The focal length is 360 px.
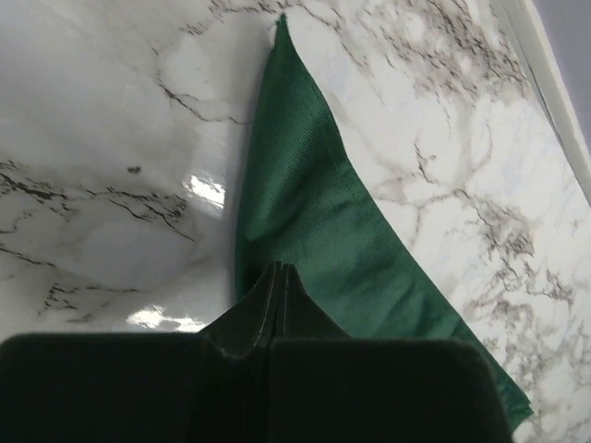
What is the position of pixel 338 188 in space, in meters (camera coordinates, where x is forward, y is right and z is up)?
(0.168, 0.019, 0.017)

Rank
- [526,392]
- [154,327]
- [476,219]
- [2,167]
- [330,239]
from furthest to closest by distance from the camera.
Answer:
[526,392], [476,219], [330,239], [154,327], [2,167]

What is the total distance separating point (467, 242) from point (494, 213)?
0.029 m

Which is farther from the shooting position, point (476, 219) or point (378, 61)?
point (476, 219)

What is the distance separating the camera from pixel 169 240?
0.442 feet

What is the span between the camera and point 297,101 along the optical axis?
140 mm

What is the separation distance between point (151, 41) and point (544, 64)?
0.234 meters

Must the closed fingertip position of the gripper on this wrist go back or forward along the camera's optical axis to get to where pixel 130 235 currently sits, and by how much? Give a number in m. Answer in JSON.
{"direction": "back", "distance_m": 0.022}

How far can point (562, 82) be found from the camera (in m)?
0.242

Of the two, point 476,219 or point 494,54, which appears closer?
point 494,54

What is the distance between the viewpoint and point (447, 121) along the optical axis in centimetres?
19.3

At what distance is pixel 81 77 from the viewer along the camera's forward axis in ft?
0.347

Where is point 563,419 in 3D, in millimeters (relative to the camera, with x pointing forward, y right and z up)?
(504, 374, -272)

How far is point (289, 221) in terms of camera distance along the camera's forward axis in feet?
0.521

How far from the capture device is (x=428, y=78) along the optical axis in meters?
0.177

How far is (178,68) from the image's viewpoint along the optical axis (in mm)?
118

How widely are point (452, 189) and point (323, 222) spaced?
0.308 ft

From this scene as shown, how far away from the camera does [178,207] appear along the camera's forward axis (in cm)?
13.2

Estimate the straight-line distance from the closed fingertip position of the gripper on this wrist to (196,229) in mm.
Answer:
38

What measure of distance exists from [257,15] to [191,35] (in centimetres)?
2.5

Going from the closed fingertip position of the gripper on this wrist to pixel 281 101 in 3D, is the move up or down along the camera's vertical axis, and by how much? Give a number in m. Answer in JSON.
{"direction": "up", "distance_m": 0.066}

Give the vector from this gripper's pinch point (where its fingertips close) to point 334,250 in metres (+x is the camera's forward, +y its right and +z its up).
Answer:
(0.028, 0.024, 0.007)

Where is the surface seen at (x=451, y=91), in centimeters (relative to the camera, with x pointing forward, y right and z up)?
(18.8, 8.0, 7.0)

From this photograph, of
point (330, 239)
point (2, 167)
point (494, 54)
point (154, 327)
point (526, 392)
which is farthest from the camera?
point (526, 392)

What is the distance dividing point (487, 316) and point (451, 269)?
0.081 m

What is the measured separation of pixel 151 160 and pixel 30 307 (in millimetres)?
63
